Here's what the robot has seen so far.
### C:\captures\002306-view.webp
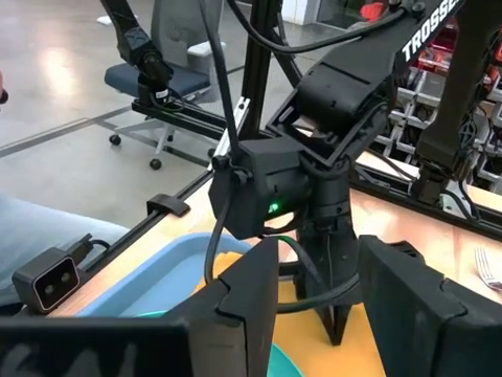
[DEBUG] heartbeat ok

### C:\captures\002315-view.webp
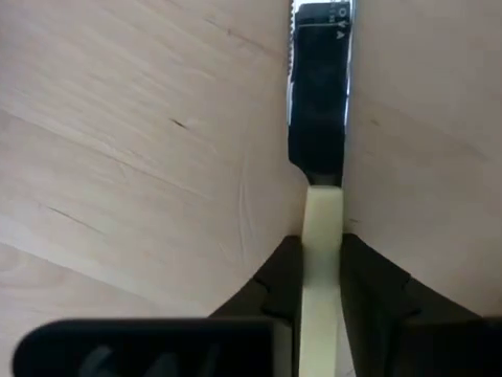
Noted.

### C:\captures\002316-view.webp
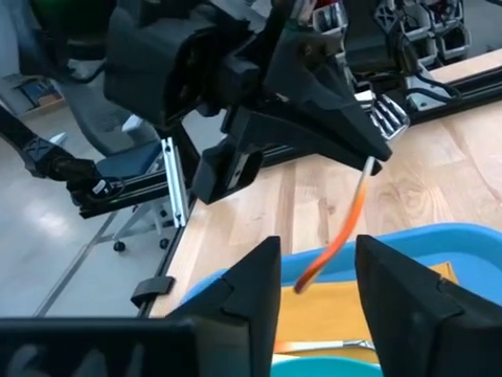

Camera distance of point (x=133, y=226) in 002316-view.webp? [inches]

93.5 inches

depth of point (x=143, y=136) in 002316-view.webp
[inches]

79.3 inches

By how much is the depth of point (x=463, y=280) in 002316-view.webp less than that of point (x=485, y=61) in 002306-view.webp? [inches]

4.9 inches

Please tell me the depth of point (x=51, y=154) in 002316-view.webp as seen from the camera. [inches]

25.1 inches

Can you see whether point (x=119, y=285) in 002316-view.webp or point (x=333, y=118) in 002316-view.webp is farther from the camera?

point (x=119, y=285) in 002316-view.webp

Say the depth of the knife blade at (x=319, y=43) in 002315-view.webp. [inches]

3.3 inches

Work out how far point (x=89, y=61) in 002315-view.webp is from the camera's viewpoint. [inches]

3.7 inches

